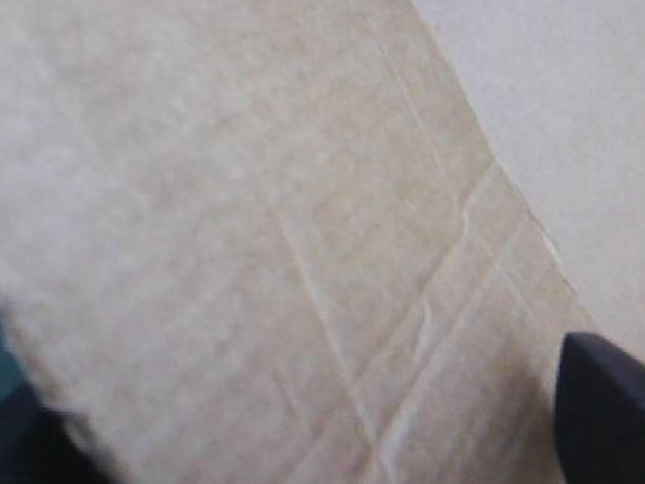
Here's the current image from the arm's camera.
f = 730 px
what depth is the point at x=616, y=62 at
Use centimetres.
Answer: 18.8 centimetres
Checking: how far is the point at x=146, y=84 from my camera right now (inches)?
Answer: 3.4 inches
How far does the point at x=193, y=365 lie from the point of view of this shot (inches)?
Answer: 3.2 inches
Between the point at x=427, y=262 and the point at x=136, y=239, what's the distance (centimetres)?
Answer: 5.8 centimetres
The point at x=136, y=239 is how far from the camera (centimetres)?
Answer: 8.0 centimetres
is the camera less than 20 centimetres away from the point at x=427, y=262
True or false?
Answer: true
